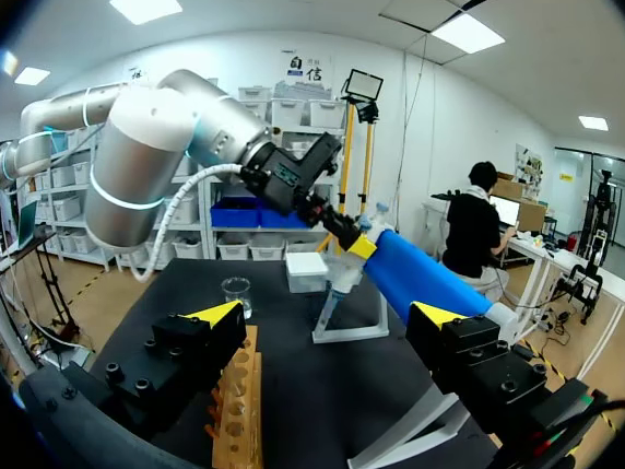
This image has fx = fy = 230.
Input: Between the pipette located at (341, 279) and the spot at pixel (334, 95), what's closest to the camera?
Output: The pipette located at (341, 279)
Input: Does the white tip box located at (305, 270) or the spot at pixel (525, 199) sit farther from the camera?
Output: The spot at pixel (525, 199)
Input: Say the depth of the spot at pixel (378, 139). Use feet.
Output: Around 7.6 feet
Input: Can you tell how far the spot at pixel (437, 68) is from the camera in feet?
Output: Around 6.8 feet
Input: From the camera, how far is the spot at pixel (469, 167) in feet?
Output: Around 8.4 feet
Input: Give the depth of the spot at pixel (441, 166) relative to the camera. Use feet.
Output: Around 8.3 feet
